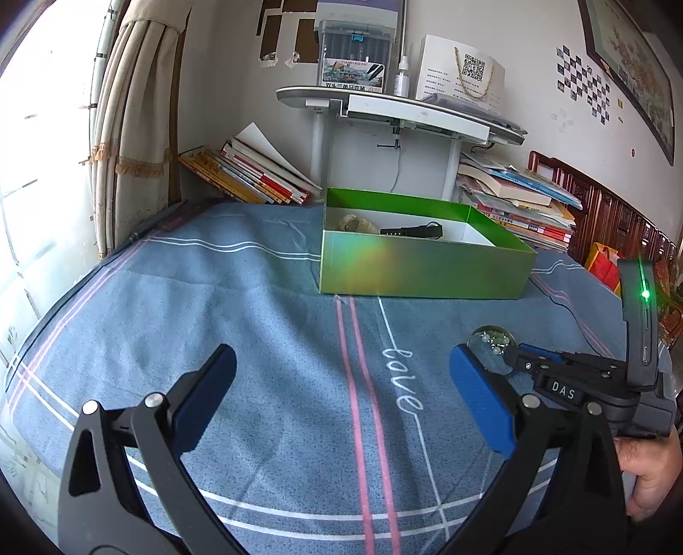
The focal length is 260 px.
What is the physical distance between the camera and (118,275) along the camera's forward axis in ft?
0.856

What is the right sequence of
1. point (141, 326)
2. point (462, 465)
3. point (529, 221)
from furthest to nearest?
point (529, 221), point (141, 326), point (462, 465)

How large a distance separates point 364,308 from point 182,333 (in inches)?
7.20

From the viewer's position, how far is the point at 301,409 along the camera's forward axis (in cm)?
16.1

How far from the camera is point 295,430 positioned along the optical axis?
0.146 meters

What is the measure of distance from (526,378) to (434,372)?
0.328ft

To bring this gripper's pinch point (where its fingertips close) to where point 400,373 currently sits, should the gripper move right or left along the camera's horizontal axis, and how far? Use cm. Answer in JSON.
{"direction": "right", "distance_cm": 4.8}

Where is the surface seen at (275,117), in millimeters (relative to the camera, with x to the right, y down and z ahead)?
(-169, -393, 575)

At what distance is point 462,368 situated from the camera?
0.096 metres

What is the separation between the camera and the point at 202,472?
0.348 ft

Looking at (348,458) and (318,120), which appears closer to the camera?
(348,458)

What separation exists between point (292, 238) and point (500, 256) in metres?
0.300

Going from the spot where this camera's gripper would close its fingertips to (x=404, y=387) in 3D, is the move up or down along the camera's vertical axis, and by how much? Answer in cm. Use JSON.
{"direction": "down", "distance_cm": 5.6}

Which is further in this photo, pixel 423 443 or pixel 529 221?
pixel 529 221

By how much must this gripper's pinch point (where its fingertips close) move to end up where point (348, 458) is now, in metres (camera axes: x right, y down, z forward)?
(0.005, 0.081, 0.002)

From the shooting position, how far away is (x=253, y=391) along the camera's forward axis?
0.169 metres

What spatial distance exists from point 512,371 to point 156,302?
1.213ft

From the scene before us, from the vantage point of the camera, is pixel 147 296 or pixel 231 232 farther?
pixel 231 232

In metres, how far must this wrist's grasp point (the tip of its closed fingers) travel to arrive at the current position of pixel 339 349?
0.091

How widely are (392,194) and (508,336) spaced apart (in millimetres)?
297

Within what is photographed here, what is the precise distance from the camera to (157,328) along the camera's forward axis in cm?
20.4

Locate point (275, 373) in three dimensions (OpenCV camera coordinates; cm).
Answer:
(-5.1, 7.9, 18.7)

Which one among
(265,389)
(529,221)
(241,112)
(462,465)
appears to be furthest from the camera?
(241,112)

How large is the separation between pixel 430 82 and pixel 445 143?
0.197m

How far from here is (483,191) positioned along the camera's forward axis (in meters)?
0.494

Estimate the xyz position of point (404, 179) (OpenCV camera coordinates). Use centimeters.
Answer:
(17.2, -25.2, 67.7)

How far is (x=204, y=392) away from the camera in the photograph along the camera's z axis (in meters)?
0.076
